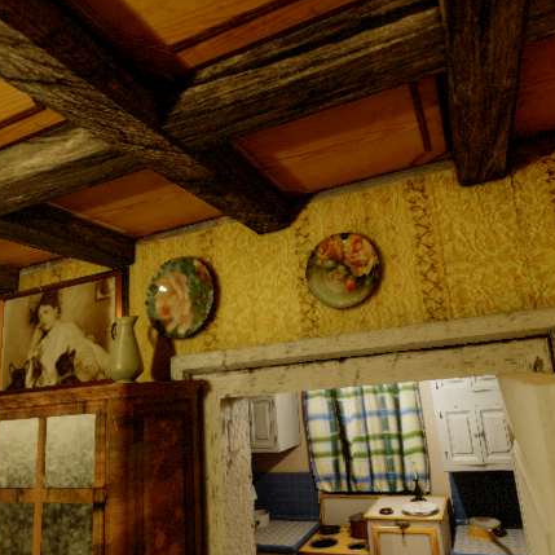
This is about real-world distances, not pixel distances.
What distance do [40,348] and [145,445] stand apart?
3.81 feet

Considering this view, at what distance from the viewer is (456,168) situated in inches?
59.1

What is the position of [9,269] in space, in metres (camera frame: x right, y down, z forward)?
(-1.47, -0.03, 2.47)

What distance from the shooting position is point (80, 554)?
1350 millimetres

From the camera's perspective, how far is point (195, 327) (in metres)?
1.84

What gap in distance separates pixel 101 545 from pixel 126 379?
1.83 feet

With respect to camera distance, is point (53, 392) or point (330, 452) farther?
point (330, 452)

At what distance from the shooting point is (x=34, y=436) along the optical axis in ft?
5.07

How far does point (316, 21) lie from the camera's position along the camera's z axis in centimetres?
94

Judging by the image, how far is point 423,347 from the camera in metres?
1.39

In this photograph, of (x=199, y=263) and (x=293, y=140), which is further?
(x=199, y=263)

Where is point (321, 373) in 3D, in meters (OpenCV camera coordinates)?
(0.17, 0.37, 1.54)

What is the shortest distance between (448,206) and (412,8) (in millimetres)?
792

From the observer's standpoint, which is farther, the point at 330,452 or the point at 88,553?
the point at 330,452

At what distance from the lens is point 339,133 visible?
135cm

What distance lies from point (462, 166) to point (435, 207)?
21 centimetres

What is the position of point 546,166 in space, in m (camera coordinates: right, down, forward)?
(0.93, -0.38, 1.36)

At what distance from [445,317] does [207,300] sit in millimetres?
998

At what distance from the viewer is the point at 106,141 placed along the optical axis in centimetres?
114

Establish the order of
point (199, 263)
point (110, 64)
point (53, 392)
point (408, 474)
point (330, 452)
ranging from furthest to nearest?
point (330, 452)
point (408, 474)
point (199, 263)
point (53, 392)
point (110, 64)

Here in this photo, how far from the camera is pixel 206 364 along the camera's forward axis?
174 cm

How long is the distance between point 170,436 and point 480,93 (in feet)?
4.89

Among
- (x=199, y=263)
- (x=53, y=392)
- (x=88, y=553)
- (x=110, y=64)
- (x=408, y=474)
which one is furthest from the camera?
(x=408, y=474)
